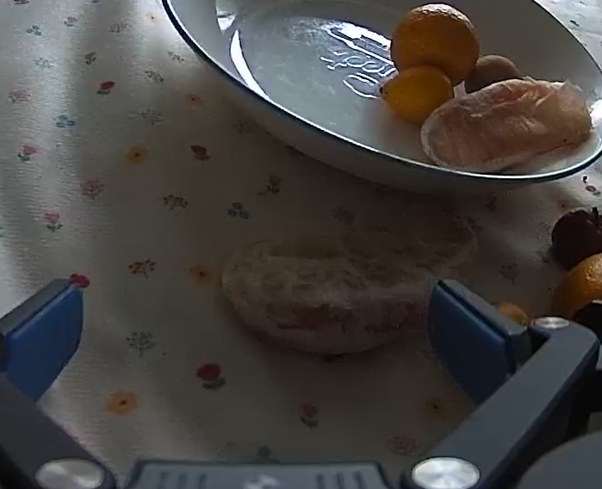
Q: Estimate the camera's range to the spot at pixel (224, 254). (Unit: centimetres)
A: 19.4
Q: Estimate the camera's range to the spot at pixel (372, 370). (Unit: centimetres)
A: 18.1
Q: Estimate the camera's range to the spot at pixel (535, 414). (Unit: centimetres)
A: 7.6
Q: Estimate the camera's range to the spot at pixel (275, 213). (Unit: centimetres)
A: 21.2
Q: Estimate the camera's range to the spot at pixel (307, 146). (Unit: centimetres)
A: 20.3
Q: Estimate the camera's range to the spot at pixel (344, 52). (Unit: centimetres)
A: 28.2
